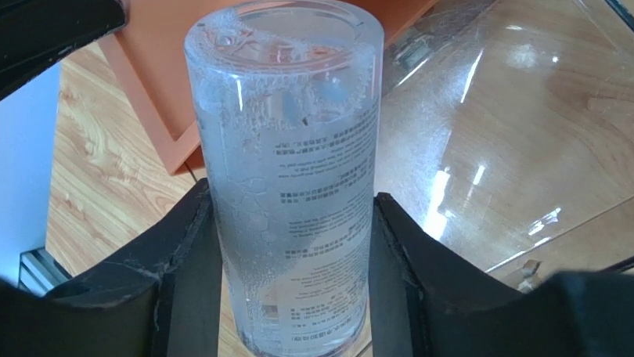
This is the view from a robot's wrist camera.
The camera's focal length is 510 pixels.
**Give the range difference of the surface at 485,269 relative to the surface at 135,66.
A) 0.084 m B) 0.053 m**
A

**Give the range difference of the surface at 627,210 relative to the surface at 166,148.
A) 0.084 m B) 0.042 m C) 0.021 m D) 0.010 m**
B

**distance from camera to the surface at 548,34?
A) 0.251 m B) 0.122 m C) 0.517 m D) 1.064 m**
A

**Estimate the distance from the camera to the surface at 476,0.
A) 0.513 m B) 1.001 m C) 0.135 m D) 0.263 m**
D

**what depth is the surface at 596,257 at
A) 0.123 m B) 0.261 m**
B

